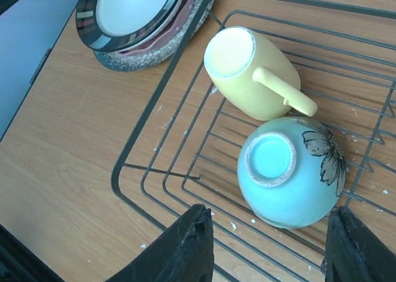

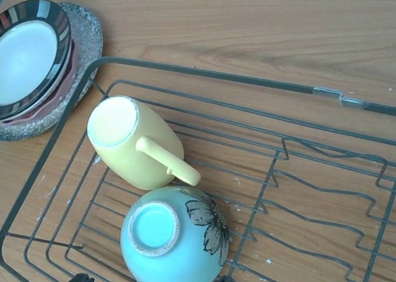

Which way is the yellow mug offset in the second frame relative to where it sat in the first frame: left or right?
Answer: left
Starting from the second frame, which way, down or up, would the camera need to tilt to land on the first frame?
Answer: down
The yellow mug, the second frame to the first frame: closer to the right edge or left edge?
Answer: right edge
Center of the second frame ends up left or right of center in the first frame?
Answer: right
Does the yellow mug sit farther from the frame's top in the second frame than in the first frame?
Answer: yes
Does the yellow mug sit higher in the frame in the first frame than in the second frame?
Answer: yes
